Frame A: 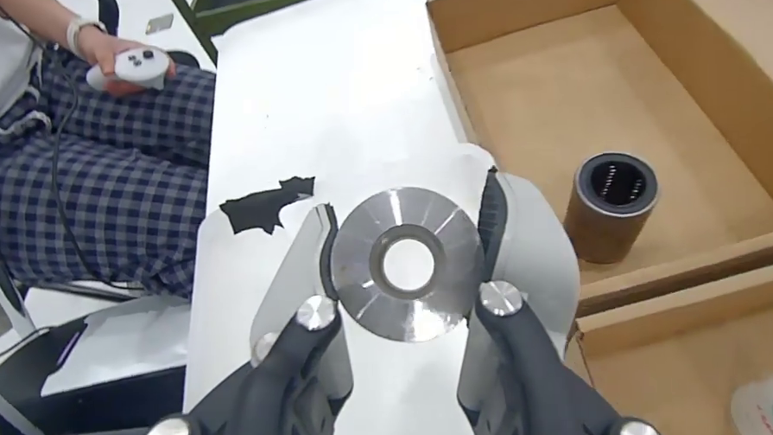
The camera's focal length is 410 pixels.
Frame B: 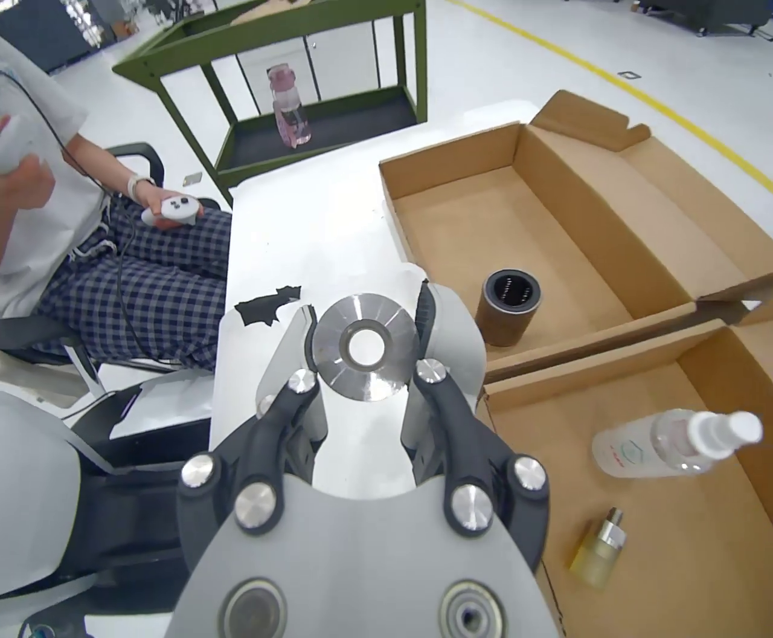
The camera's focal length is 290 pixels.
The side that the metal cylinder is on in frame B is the right.
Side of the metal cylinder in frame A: right.
